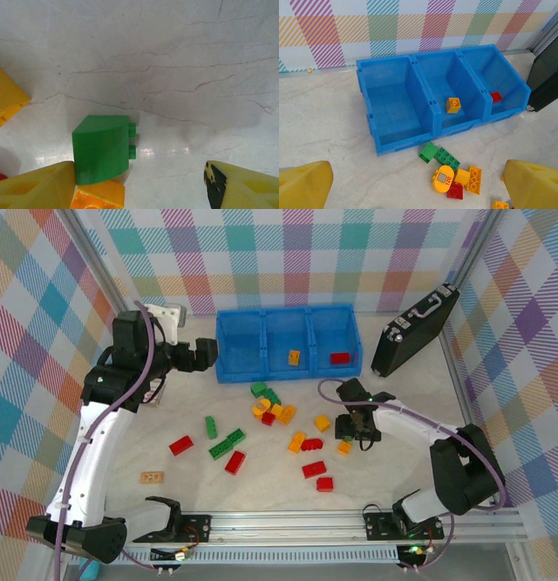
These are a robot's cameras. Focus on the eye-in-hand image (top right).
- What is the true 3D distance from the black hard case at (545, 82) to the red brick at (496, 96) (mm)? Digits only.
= 138
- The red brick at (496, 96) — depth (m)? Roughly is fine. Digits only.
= 0.57
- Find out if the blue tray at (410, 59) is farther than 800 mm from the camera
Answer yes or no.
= No
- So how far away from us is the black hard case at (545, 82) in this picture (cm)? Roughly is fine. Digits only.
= 50
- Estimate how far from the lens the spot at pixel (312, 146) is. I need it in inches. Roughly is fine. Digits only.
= 17
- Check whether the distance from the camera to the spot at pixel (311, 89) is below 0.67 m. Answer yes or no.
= Yes
